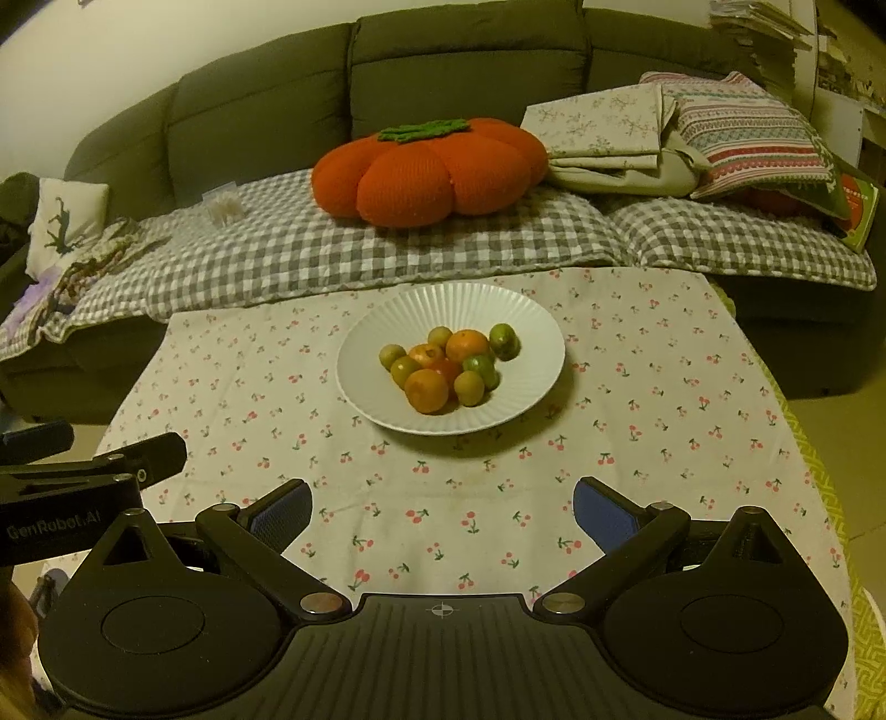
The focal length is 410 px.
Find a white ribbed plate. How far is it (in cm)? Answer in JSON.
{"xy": [388, 332], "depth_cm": 43.0}
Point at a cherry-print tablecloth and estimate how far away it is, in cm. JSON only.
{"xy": [637, 399], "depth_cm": 35.7}
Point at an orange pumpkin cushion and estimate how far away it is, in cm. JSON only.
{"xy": [432, 166], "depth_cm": 48.1}
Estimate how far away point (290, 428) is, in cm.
38.5
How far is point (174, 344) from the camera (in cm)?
51.9
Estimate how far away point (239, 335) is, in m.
0.51
